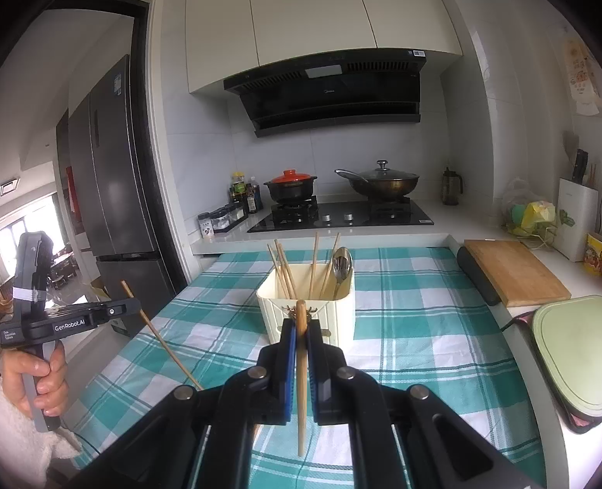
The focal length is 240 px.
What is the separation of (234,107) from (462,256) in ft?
4.653

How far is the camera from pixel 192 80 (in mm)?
879

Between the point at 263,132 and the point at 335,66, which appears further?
the point at 263,132

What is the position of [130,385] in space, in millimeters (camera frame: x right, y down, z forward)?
(-357, 284, 336)

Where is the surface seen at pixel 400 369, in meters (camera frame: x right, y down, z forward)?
(0.168, 0.207, 0.335)

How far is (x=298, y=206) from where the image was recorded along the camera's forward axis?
3.584 feet

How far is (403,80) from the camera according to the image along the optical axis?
845 mm

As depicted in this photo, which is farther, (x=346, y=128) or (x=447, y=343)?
(x=346, y=128)

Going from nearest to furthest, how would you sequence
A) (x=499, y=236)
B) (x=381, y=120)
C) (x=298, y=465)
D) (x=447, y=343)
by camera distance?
(x=298, y=465), (x=447, y=343), (x=499, y=236), (x=381, y=120)

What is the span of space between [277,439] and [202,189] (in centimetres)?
108.0

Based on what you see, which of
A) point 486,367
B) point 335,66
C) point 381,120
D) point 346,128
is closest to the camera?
point 486,367

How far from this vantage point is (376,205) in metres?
0.968

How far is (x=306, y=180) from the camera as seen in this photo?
3.413 feet

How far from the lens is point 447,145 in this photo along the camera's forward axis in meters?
1.051

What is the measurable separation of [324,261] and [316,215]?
1.242 ft

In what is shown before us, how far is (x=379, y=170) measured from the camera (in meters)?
0.963

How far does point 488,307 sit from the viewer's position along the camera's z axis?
0.395 metres

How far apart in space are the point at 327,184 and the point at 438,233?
0.746 m

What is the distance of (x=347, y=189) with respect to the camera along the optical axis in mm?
1299

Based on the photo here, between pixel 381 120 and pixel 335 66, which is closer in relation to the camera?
pixel 335 66

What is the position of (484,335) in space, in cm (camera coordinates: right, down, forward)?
(36.5, 17.2, 34.3)

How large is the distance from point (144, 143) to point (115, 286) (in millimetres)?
1040

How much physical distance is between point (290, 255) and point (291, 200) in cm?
34.5
